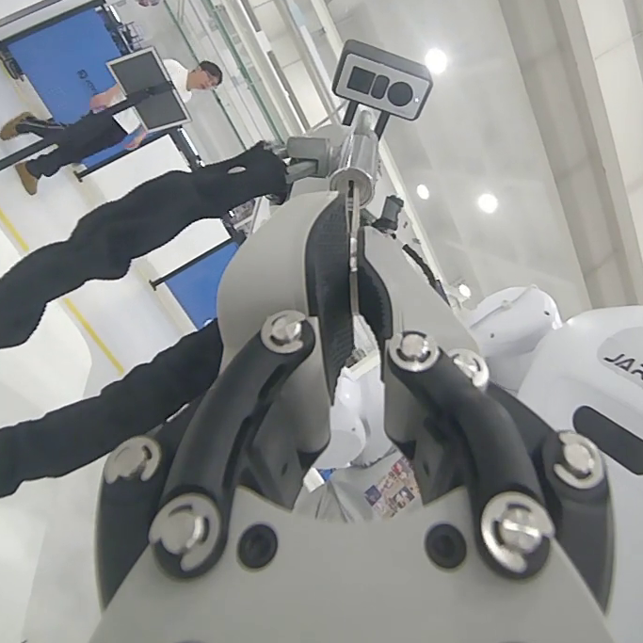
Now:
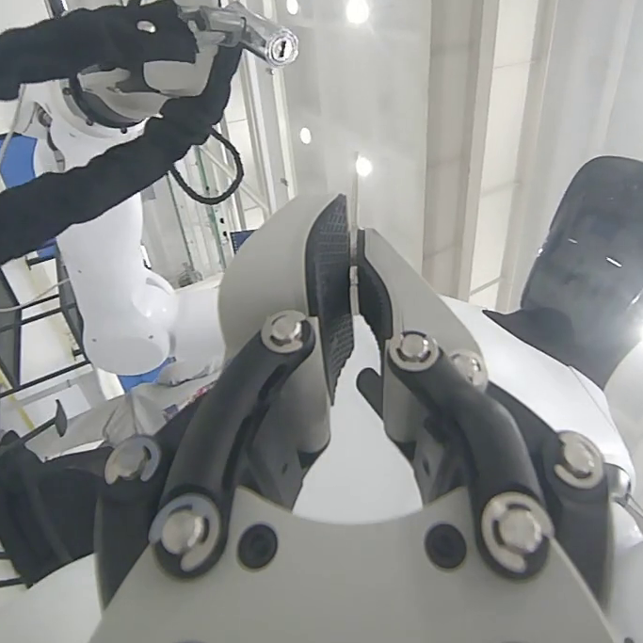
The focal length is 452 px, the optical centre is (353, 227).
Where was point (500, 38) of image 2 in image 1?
[590, 27]
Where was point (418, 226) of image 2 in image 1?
[568, 245]
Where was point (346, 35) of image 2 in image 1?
[433, 86]
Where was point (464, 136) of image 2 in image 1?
[587, 138]
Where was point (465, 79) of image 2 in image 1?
[567, 81]
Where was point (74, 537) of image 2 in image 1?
hidden
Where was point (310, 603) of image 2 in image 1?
on the gripper
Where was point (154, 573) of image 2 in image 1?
on the gripper
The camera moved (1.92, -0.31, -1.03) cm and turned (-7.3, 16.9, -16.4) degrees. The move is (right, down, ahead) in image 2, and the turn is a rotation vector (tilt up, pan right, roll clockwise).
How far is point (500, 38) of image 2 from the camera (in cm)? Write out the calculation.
Same point in image 1: (590, 27)
Lens distortion: small
Without the rotation = (590, 27) rotated by (7.3, -16.9, 16.4) degrees = (498, 37)
Disparity in x = 498 - 500 = -2 px, too small to triangulate
Depth ≈ 415.8 cm
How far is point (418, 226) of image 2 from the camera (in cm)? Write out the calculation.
Same point in image 1: (568, 245)
Lens distortion: small
Without the rotation = (568, 245) rotated by (7.3, -16.9, 16.4) degrees = (417, 225)
Disparity in x = 417 - 418 = -1 px, too small to triangulate
Depth ≈ 569.9 cm
